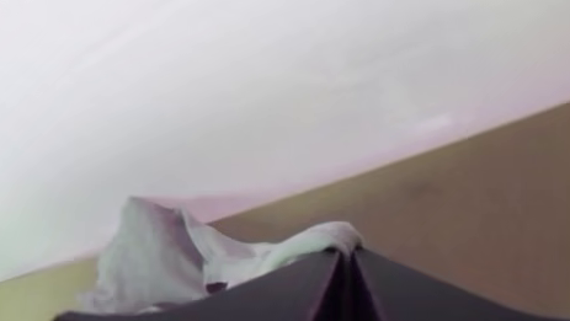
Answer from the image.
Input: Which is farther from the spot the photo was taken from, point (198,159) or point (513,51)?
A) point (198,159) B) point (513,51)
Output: A
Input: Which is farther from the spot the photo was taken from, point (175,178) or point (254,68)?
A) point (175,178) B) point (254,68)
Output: A
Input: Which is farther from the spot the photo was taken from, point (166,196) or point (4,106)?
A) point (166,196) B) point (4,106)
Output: A
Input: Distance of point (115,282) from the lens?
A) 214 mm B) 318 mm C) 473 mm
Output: C
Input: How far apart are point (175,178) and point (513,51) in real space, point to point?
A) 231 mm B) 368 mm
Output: B
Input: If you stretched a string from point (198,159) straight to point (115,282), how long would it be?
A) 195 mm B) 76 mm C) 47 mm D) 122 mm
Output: A
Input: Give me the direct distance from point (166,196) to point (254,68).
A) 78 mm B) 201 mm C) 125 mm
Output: B
